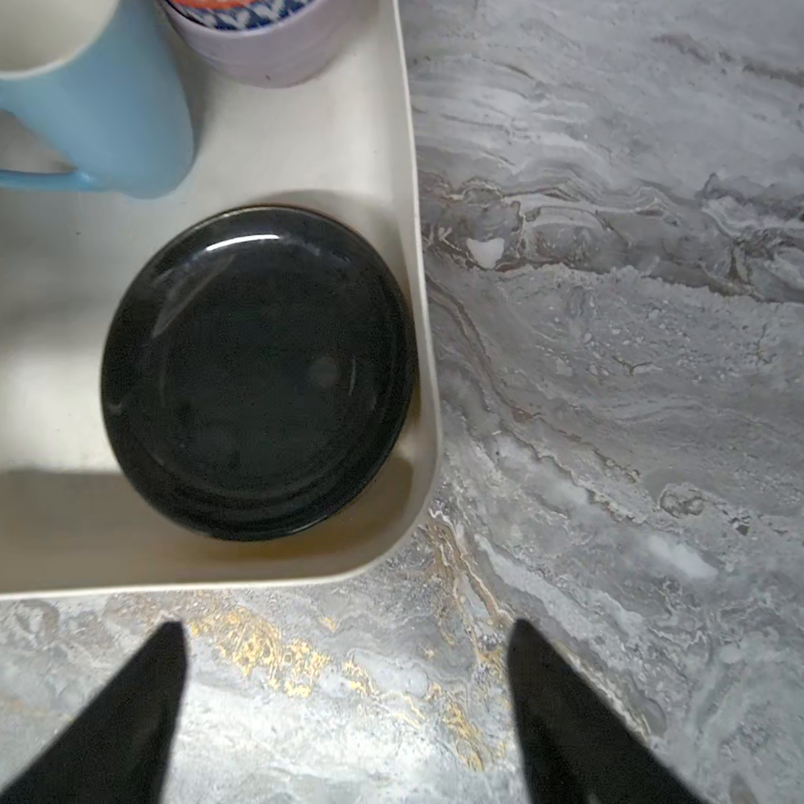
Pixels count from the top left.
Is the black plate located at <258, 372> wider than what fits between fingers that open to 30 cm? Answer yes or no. no
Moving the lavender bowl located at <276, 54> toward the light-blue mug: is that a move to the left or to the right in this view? left
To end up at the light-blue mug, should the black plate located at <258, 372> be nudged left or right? left
